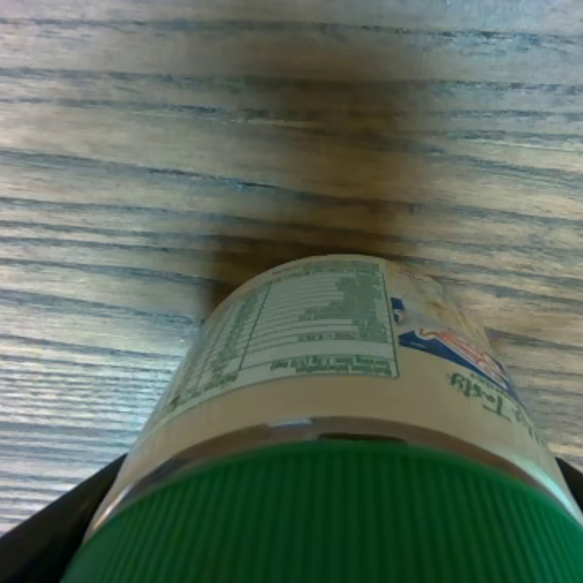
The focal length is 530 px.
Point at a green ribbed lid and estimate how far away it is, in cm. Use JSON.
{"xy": [311, 510], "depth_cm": 5.5}
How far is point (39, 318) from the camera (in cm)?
11.3
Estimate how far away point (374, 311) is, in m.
0.088
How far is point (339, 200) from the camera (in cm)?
10.4
